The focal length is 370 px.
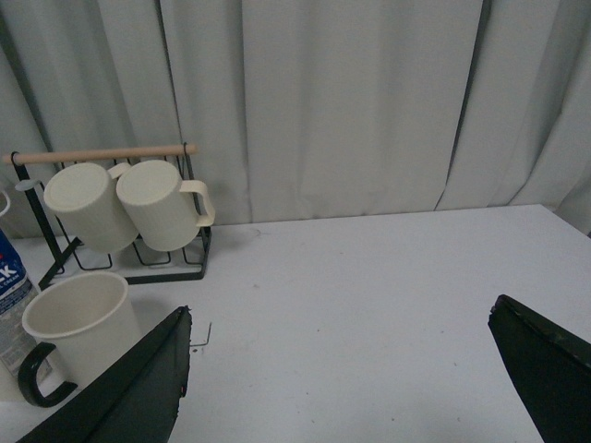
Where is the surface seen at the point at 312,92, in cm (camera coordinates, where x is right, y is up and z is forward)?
(2.4, 18.9, 52.1)

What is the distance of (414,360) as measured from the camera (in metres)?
0.400

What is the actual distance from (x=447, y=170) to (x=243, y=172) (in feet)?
1.124

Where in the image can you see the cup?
[78, 325]

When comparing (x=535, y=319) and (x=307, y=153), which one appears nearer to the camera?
(x=535, y=319)

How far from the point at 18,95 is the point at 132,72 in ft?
0.532

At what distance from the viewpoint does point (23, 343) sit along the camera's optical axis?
34.5 cm

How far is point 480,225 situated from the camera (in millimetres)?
643

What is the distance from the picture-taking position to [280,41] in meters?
0.475

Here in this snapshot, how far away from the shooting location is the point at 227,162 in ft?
1.884

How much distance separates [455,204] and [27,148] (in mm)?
702

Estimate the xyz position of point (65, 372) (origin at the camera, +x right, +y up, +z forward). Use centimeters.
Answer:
(-22.2, -14.1, 35.0)

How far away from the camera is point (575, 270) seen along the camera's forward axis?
532mm

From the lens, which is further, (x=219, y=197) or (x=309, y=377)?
(x=219, y=197)

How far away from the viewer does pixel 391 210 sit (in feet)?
2.207

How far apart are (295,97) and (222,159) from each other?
14.6 cm

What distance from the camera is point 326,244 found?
0.604m

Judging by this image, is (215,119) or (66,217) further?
(215,119)
